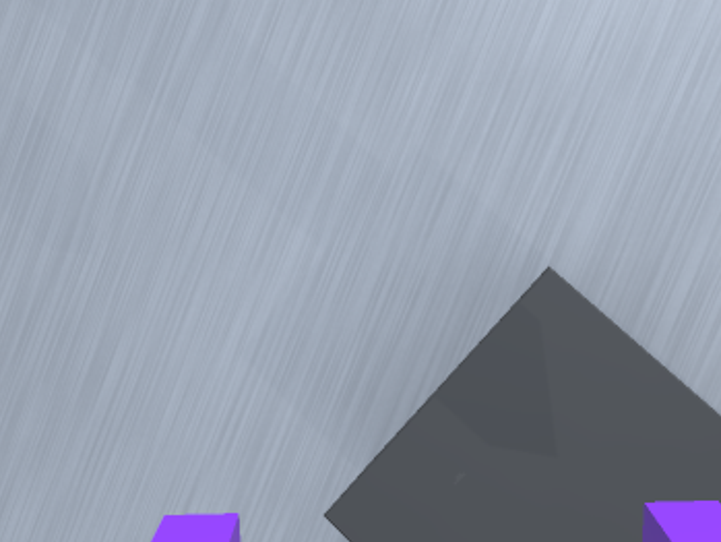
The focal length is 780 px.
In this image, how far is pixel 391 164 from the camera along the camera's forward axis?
14.3 centimetres

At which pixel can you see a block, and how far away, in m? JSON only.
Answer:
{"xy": [560, 514], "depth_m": 0.108}

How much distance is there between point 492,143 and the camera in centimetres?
13.9

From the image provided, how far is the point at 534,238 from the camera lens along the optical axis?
0.450 ft

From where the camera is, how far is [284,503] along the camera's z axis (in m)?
0.148

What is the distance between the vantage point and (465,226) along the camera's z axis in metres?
0.140

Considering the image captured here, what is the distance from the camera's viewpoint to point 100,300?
0.157 metres
